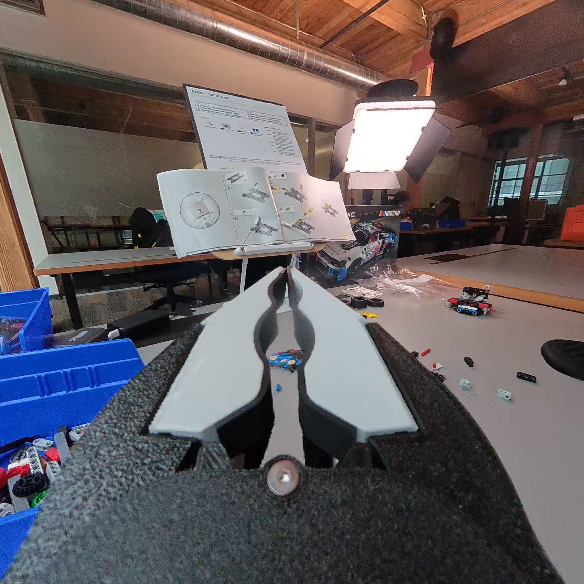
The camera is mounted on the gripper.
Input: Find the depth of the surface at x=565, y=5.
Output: It's 289 cm away.
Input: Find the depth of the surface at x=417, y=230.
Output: It's 337 cm away.
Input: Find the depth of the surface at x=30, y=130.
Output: It's 289 cm away.
